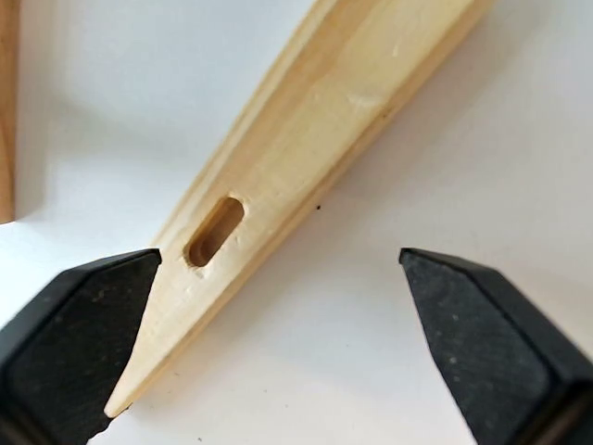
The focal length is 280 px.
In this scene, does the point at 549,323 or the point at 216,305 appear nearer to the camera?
the point at 549,323

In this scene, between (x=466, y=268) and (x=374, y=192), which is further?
(x=374, y=192)

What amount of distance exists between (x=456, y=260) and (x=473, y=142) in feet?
0.146

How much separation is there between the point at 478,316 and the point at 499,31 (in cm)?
8.7

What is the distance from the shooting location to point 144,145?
0.118 m

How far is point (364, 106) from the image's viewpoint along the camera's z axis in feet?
0.285

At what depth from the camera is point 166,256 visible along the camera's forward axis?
0.392 ft

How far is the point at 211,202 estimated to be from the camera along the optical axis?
109 millimetres

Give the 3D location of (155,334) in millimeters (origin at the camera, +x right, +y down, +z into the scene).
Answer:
(-60, 44, 130)

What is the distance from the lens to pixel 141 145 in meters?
0.118

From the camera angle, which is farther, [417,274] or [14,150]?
[14,150]

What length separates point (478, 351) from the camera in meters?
0.061

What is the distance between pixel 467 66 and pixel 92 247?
170 mm

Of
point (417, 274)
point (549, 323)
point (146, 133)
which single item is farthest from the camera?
point (146, 133)

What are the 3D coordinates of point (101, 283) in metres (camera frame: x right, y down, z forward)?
(-0.045, 0.011, 0.069)

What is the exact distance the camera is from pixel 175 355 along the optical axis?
13.6 centimetres

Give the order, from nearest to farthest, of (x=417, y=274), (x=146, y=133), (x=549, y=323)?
(x=549, y=323) < (x=417, y=274) < (x=146, y=133)

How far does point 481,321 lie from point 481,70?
0.256 feet

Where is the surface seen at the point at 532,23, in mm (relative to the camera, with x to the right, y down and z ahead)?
(74, -65, 82)

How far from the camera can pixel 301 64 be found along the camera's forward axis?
3.53 inches

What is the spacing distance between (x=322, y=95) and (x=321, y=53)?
0.040 feet

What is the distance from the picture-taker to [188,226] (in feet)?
0.374

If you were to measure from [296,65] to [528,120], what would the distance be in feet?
0.245
